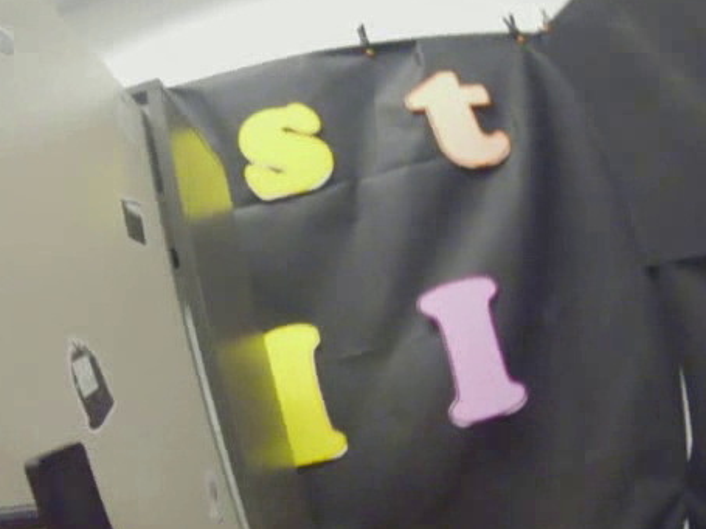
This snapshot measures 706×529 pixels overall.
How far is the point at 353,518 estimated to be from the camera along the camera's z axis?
801 millimetres

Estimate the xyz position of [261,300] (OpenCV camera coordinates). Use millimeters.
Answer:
(-175, 76, 943)

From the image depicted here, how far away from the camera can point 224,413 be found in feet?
1.37

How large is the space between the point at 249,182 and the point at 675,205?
0.83 metres

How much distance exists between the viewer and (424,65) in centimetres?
108.2

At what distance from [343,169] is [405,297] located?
12.72 inches

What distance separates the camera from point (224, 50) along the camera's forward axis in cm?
117.7

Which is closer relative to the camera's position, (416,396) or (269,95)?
(416,396)

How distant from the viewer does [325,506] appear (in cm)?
81.0

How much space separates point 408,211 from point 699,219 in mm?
558

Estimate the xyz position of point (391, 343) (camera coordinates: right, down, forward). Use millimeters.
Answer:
(73, 163, 906)

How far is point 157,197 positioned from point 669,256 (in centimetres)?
86.7

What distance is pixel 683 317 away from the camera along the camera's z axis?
2.595 ft

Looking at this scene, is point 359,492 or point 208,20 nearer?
point 359,492

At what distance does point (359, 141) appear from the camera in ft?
3.39

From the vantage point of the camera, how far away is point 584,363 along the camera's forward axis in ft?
2.83

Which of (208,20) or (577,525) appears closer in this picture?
(577,525)
